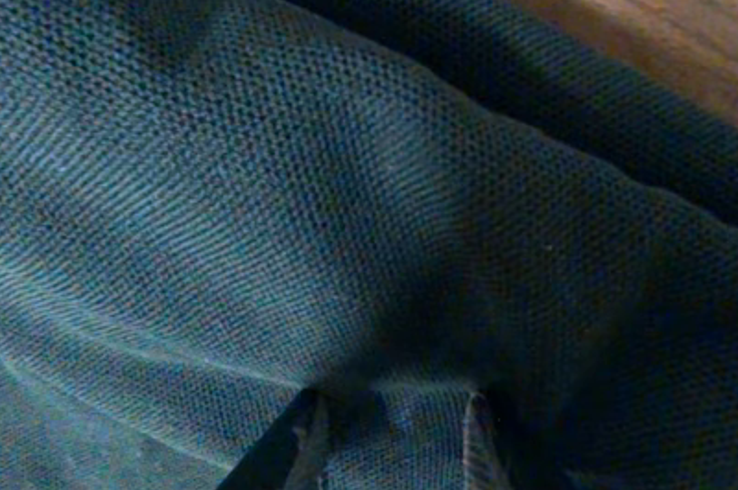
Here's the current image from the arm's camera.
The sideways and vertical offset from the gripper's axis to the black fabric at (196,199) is three centimetres to the left and four centimetres up.
